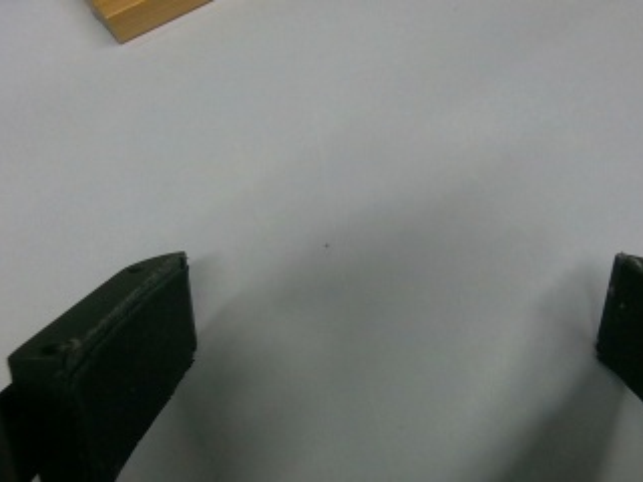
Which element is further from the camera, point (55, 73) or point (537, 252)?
point (55, 73)

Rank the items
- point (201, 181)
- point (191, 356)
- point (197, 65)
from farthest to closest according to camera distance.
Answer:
1. point (197, 65)
2. point (201, 181)
3. point (191, 356)

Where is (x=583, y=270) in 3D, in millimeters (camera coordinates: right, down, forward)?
(66, 7, 104)

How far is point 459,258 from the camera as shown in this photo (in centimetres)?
10.9

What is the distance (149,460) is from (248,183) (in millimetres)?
71

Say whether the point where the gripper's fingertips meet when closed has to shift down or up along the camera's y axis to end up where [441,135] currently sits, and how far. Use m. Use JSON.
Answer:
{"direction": "up", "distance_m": 0.039}

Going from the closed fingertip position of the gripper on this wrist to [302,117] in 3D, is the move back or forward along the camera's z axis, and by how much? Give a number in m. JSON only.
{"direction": "forward", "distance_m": 0.021}

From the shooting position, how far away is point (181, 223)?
4.73 inches

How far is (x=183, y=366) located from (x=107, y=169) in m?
0.067

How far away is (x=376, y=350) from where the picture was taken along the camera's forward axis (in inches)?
3.96

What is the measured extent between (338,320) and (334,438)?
0.086 feet

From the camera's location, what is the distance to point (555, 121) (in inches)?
4.90

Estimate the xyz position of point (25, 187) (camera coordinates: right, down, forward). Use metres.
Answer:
(-0.083, -0.015, 0.130)

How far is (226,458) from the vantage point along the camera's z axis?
3.70 inches

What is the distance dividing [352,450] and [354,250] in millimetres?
47

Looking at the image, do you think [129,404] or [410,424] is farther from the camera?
[410,424]

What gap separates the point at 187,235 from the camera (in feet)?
0.389

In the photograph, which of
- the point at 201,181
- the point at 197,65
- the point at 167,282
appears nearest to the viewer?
the point at 167,282

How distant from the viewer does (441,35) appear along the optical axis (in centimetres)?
14.4

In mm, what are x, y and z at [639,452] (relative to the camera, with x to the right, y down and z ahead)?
(67, 45, 86)

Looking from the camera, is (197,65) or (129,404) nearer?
(129,404)

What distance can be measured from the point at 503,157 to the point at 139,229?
0.102 m

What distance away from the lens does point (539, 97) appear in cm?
12.9

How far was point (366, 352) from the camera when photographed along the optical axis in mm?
101

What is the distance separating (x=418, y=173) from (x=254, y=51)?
7.1 centimetres

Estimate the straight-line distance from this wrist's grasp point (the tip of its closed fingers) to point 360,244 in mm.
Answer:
11

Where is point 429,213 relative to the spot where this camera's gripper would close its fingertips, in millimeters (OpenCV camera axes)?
(10, -15, 3)
